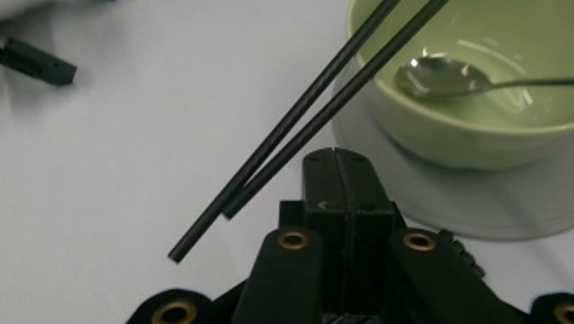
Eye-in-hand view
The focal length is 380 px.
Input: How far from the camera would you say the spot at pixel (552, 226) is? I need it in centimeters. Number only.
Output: 17.2
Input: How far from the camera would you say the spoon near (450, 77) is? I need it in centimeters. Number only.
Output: 20.2
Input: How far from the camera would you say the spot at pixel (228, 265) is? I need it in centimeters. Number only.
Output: 18.7
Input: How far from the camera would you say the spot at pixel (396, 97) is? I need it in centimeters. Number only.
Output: 13.9
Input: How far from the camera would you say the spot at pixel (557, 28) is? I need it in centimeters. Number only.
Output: 18.2
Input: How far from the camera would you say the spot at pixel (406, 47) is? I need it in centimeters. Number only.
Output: 21.5
